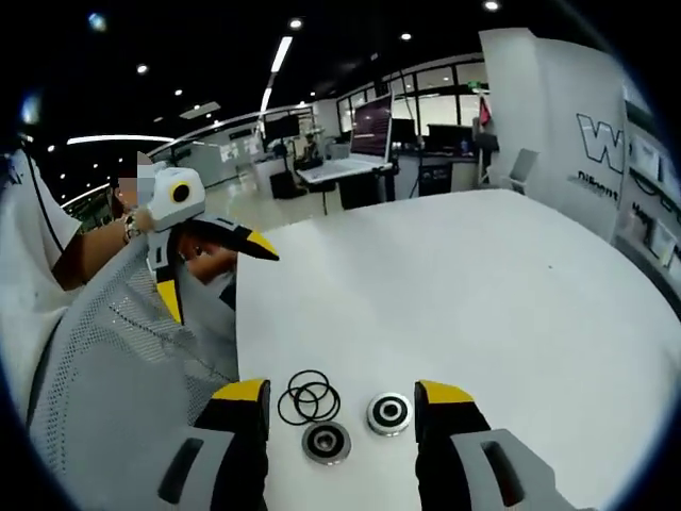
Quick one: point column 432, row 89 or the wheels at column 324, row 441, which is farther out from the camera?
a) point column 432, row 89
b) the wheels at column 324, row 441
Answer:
a
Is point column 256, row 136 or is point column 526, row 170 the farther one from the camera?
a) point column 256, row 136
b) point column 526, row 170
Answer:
a
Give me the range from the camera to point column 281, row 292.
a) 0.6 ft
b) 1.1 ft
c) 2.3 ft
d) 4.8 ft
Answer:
b
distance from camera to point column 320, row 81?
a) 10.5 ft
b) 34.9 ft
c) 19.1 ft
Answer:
a
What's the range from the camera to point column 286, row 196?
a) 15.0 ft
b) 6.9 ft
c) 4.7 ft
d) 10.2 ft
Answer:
d
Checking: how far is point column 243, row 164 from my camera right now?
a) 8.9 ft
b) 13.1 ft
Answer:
b
